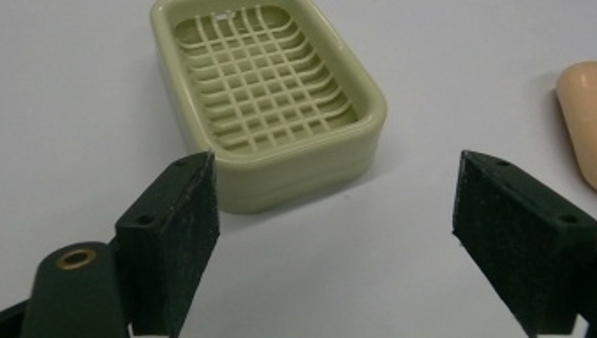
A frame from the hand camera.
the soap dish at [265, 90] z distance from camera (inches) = 7
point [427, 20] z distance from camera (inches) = 10
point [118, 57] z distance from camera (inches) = 8
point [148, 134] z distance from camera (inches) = 7
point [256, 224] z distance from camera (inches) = 6
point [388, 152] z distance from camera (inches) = 7
